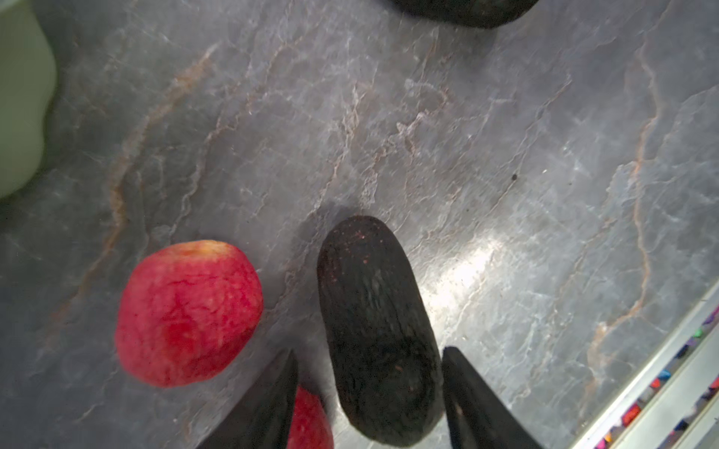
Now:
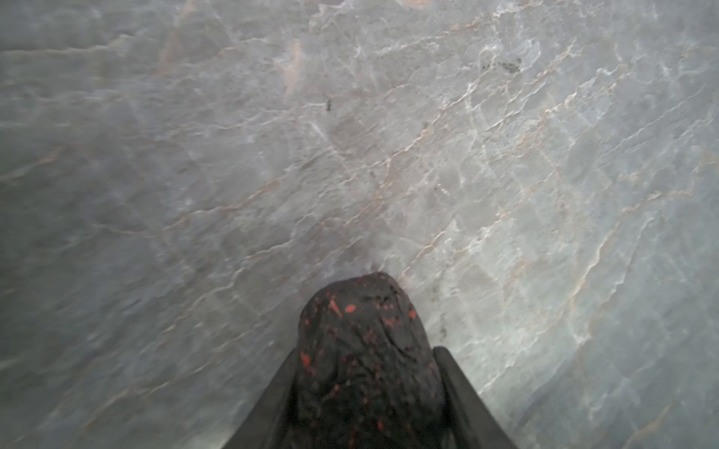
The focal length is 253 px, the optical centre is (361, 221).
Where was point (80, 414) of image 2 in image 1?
[263, 65]
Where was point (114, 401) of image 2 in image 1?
[277, 54]
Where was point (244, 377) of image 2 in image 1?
[345, 23]
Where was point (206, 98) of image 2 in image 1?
out of view
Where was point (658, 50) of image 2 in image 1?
out of view
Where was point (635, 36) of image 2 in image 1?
out of view
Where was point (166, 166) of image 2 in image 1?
out of view
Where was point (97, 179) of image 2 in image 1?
out of view
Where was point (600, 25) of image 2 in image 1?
out of view
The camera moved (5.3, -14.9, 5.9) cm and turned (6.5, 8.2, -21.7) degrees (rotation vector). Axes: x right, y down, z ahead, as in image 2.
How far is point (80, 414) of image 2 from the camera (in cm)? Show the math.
In image 1: (263, 65)
Lens distortion: small, but non-square pixels can throw off triangulation
Depth ≈ 8.8 cm
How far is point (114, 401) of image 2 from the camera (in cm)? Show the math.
In image 1: (277, 54)
Lens distortion: small, but non-square pixels can throw off triangulation
Depth ≈ 9.0 cm
